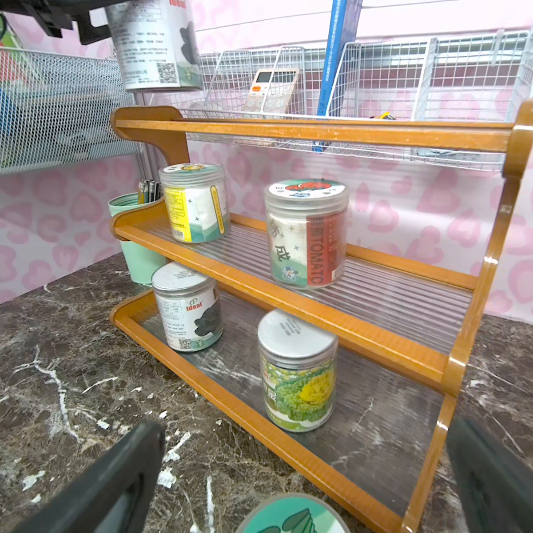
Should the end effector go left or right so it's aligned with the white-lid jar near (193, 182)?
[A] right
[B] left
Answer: [B]
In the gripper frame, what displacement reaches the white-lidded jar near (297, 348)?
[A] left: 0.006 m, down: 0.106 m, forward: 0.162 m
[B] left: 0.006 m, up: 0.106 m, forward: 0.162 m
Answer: [A]
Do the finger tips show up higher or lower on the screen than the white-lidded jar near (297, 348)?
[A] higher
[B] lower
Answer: [B]
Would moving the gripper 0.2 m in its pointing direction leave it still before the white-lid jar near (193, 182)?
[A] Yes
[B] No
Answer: [A]
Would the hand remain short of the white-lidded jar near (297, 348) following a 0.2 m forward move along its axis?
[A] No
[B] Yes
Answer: [A]
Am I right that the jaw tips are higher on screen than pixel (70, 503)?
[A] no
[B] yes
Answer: [B]
